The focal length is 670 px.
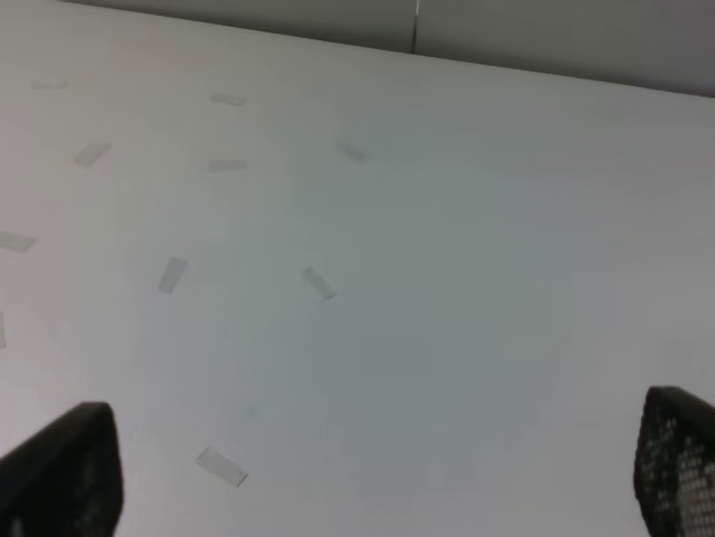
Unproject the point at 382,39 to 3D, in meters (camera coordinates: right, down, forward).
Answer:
(0.027, -0.235, 0.684)

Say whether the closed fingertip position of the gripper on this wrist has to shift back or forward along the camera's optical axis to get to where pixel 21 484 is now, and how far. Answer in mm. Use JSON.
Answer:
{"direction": "back", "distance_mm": 31}

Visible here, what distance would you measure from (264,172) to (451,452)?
276 millimetres

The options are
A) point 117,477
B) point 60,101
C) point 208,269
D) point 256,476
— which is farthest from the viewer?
point 60,101

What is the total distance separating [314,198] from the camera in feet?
1.747

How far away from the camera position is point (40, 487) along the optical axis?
0.091 m

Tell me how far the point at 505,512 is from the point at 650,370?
0.143 m

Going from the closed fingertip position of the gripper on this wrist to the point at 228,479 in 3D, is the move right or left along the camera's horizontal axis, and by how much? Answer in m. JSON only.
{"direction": "left", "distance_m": 0.076}

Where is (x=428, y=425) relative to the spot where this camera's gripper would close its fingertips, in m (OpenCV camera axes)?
(0.039, 0.061, 0.285)

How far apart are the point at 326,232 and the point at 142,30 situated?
1.105ft

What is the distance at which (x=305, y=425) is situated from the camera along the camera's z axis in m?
0.402

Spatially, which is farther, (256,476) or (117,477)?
(256,476)

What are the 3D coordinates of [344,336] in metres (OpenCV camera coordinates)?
(-0.007, 0.042, 0.446)

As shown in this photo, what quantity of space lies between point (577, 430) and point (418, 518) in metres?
0.113

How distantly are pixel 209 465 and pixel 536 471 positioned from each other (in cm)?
18.7

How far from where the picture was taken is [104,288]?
1.523 feet

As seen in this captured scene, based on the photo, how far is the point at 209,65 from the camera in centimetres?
65.0

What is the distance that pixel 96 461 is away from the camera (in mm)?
108

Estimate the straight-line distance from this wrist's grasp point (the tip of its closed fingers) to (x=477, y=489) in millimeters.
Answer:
283

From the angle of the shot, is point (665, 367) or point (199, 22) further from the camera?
point (199, 22)

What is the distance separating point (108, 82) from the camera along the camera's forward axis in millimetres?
624

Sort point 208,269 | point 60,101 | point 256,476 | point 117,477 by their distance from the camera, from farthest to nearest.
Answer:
point 60,101
point 208,269
point 256,476
point 117,477

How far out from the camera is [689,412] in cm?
10.6

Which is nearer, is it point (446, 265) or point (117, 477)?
point (117, 477)

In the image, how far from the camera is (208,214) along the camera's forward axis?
1.694 ft

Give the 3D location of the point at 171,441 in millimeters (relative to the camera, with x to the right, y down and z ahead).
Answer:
(-106, 97, 392)

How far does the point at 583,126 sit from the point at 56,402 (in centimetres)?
47.8
